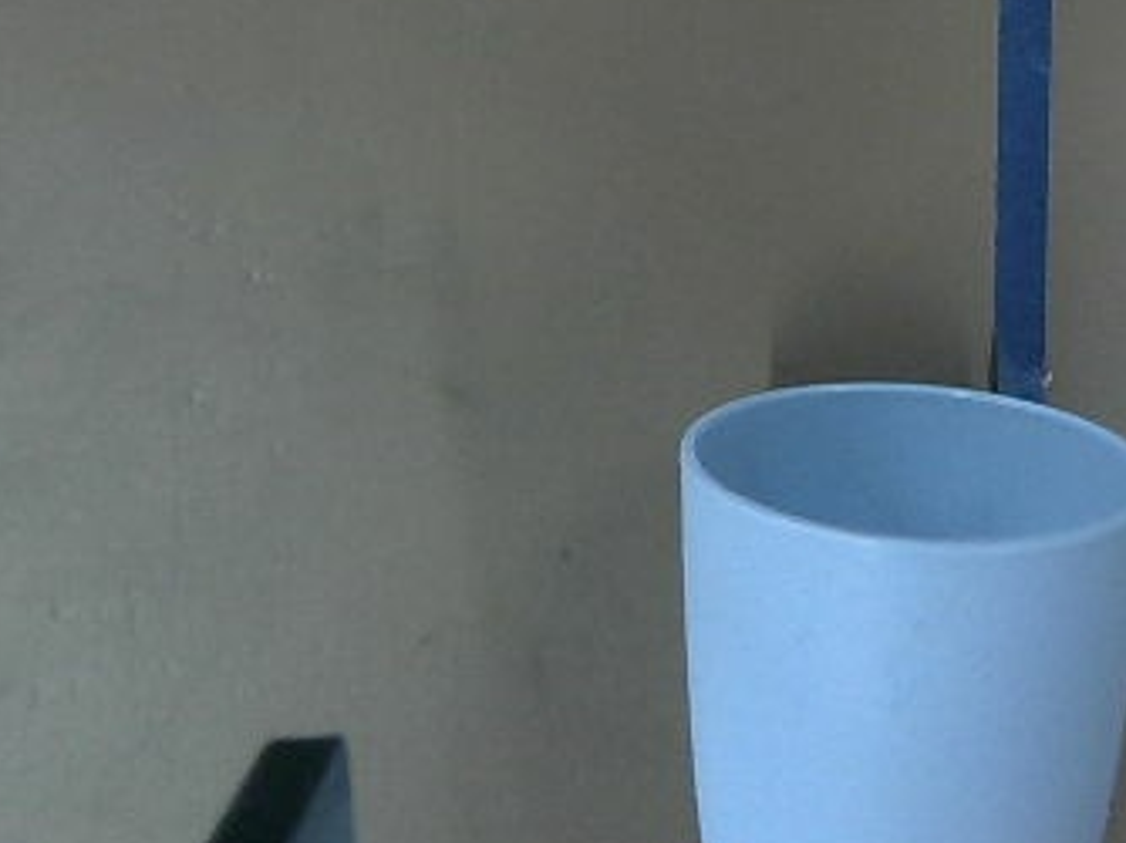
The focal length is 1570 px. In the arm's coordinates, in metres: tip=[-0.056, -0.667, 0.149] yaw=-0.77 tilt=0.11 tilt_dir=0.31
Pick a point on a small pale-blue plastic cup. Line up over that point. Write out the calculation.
Small pale-blue plastic cup: at (915, 561)
Where the gripper would land: (766, 576)
Error right in the image ≈ 0.021 m
Error up in the image ≈ 0.003 m
Image right, in the arm's axes = (cos(yaw), sin(yaw)) = (cos(-0.77), sin(-0.77)) = (0.718, -0.696)
Image up, in the arm's axes = (-sin(yaw), cos(yaw)) = (0.696, 0.718)
Move = error right * image right + error up * image up = 0.021 * (0.718, -0.696) + 0.003 * (0.696, 0.718) = (0.017, -0.012) m
New position = tip + move = (-0.056, -0.667) + (0.017, -0.012) = (-0.039, -0.679) m
Distance to move = sqrt(0.017^2 + (-0.012)^2) = 0.021 m
Lined up before moving (within 0.02 m)? 0.021 >= 0.02, so no
